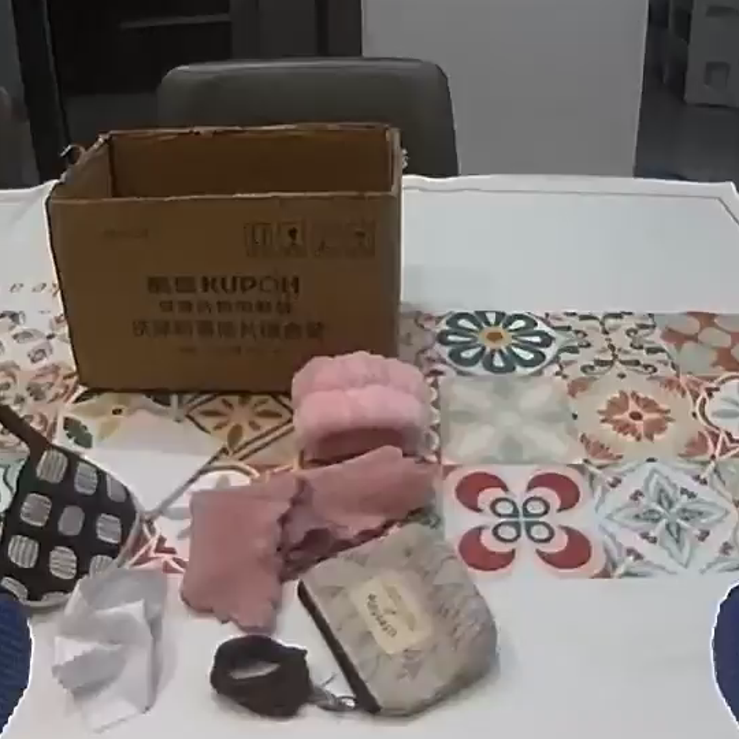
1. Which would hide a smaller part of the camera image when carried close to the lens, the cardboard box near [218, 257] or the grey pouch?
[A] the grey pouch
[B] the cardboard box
A
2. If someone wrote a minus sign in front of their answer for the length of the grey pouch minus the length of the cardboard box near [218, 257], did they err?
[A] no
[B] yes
A
